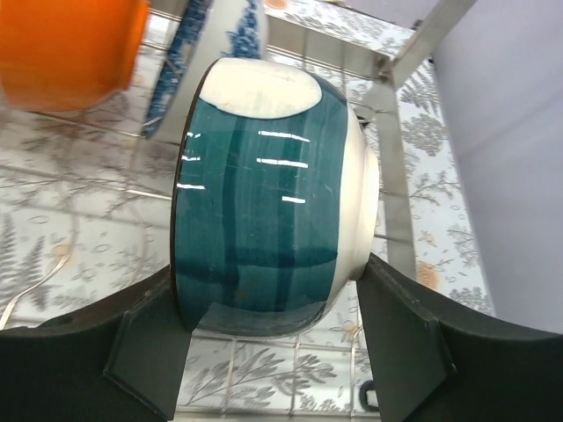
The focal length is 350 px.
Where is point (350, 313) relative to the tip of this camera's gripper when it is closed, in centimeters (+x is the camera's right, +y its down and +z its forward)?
(5.6, 6.0, 12.8)

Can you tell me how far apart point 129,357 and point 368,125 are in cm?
32.1

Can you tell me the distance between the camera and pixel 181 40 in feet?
0.82

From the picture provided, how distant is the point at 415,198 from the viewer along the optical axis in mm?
349

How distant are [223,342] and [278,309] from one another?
0.15 m

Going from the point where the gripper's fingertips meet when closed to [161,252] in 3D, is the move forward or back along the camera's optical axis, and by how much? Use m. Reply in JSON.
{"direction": "forward", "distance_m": 0.100}

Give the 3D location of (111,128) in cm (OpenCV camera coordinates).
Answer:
(-13.6, -6.9, 27.4)

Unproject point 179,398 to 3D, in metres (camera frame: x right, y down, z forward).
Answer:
(-0.065, 0.117, 0.217)

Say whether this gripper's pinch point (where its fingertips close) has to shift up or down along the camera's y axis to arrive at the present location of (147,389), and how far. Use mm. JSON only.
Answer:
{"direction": "down", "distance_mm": 25}

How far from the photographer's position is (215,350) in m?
0.23

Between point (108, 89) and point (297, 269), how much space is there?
174mm

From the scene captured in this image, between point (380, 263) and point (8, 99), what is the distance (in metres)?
0.20

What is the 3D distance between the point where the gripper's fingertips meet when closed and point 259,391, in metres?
0.13

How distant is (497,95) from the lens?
0.39 m

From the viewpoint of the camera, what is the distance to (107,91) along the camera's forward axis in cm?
20.4

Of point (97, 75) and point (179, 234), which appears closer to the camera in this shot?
point (179, 234)

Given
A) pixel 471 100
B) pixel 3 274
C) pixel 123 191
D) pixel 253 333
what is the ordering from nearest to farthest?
1. pixel 253 333
2. pixel 3 274
3. pixel 123 191
4. pixel 471 100

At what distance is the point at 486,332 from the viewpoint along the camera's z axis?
6.5 centimetres

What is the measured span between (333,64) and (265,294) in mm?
270

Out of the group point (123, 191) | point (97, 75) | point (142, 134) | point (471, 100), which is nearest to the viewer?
point (97, 75)

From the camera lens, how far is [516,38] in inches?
14.95

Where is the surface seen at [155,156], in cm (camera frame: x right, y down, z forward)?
(-10.2, -4.7, 27.7)

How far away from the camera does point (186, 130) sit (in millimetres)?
98

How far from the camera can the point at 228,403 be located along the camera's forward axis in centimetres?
22.5

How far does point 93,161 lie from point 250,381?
19.8 cm

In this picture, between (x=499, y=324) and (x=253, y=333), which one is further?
(x=253, y=333)
